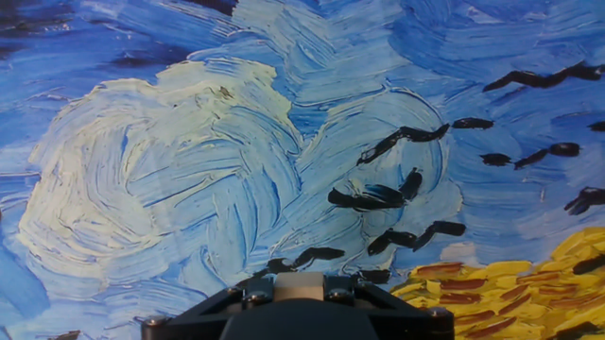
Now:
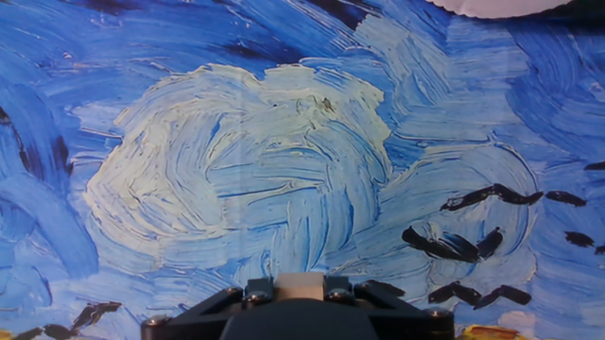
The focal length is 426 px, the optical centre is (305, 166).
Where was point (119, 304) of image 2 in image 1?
[78, 332]
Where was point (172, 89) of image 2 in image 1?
[74, 115]
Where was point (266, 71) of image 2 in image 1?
[157, 75]
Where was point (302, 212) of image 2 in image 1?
[229, 201]
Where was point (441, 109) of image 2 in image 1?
[333, 69]
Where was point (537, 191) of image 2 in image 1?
[443, 124]
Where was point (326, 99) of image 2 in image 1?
[222, 87]
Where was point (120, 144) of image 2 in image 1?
[39, 179]
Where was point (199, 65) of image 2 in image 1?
[94, 86]
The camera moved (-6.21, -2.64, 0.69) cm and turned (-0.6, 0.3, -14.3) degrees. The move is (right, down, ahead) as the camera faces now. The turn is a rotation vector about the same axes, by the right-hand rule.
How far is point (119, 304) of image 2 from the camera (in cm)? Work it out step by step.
Same point in image 1: (78, 332)
Lens distortion: small
With the camera's turn undone = (78, 332) rotated by (0.6, -0.3, 14.3) degrees = (42, 266)
Shift in x = 42 - 119 = -77 px
Pixels from centre = 42 - 305 = -263 px
Depth = (focal length · move right - pixels from centre · move ahead) / shift = (426 · (-6.21) - (-263) · 0.69) / (-77) = (-2645.46 - (-181.47)) / (-77) = -2463.99 / (-77) = 32.0 cm
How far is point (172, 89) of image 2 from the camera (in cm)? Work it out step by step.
Same point in image 1: (74, 115)
Lens distortion: small
With the camera's turn undone = (74, 115) rotated by (0.6, -0.3, 14.3) degrees = (91, 54)
Shift in x = 91 - 172 = -81 px
Pixels from centre = 91 - 305 = -214 px
Depth = (focal length · move right - pixels from centre · move ahead) / shift = (426 · (-6.21) - (-214) · 0.69) / (-81) = (-2645.46 - (-147.66)) / (-81) = -2497.8 / (-81) = 30.8 cm
